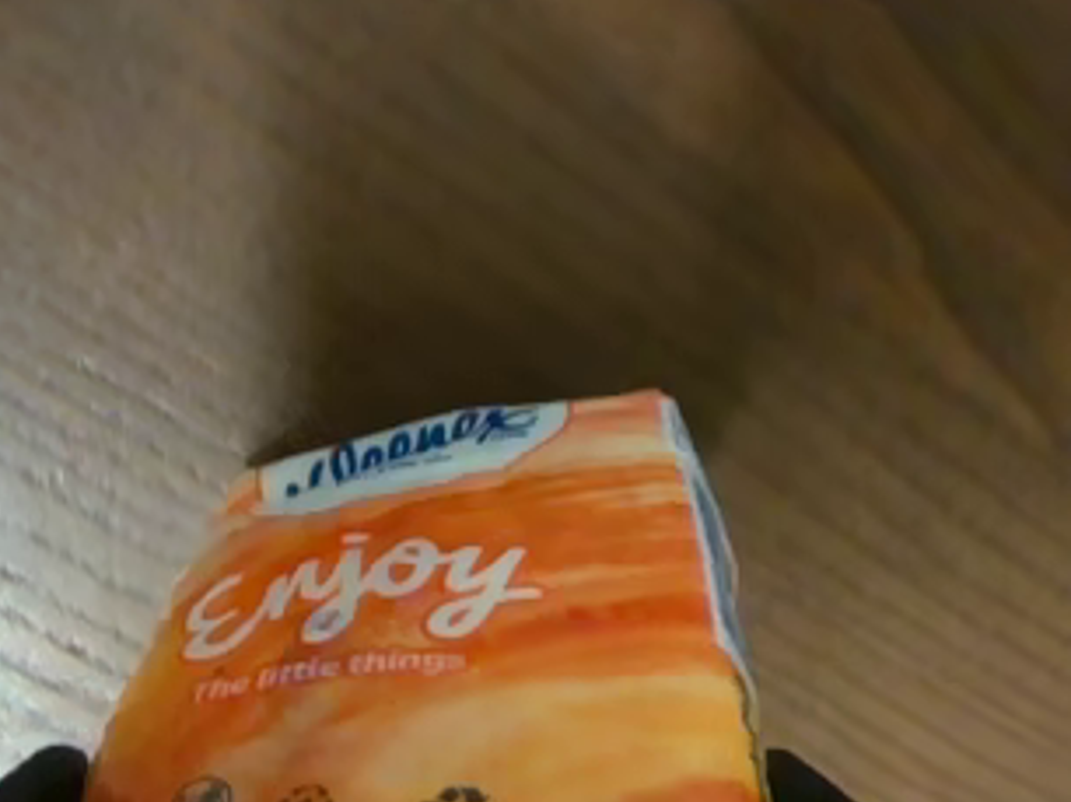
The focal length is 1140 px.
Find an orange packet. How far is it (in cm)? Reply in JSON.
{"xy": [432, 800], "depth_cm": 7.1}
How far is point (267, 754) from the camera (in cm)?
7.7
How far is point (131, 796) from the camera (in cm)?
8.0
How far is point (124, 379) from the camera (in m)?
0.14
